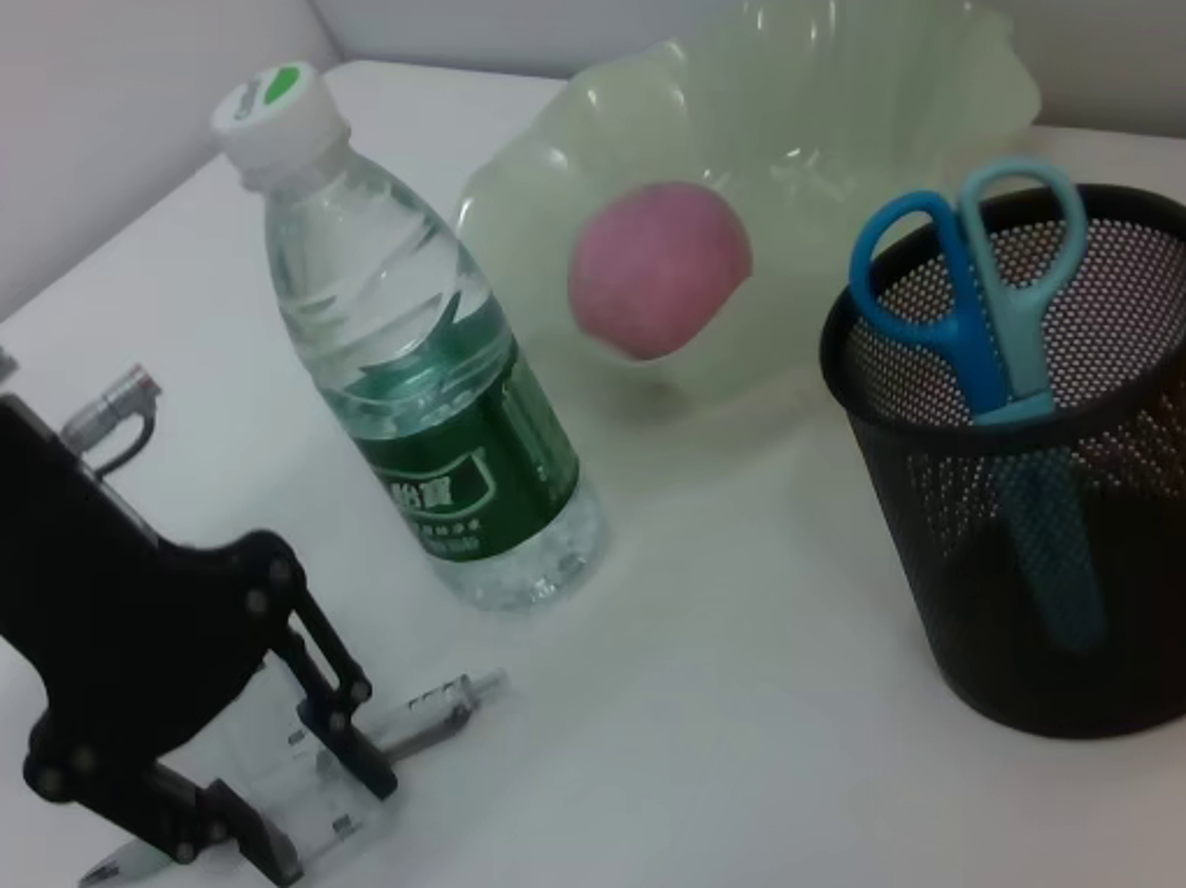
> Measured side to side, is the bottle cap at <277, 119> larger than 2 cm?
Yes.
> The bottle cap at <277, 119> — depth (cm)? A rough figure will do.
Maybe 36 cm.
> Where along the depth axis is the blue scissors at <1008, 387>, counting from the camera (cm)? A rough figure will do.
33 cm, roughly.
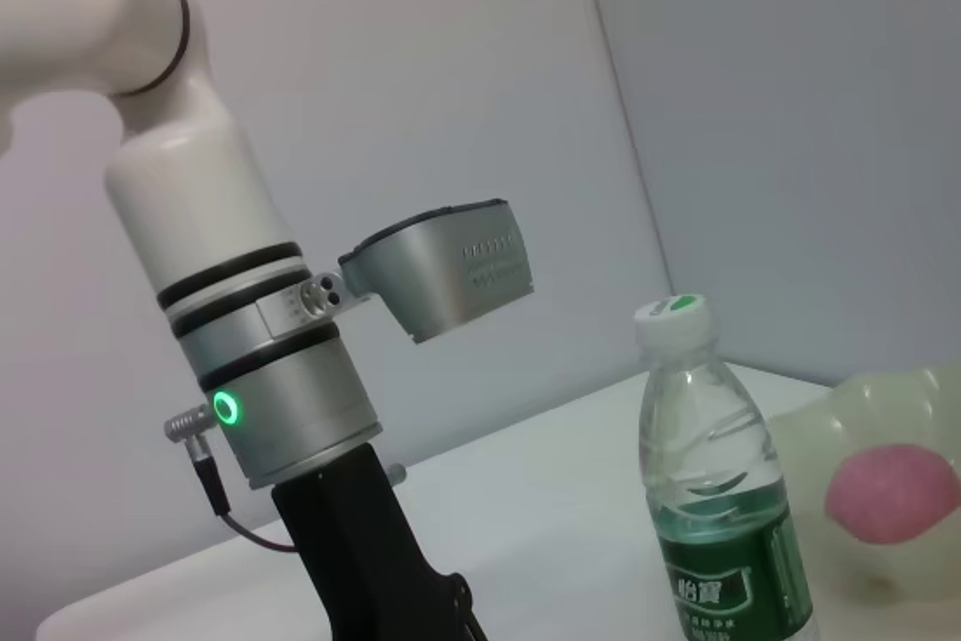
> The bottle cap at <674, 324> — depth (cm)? A rough figure will do.
Maybe 42 cm.
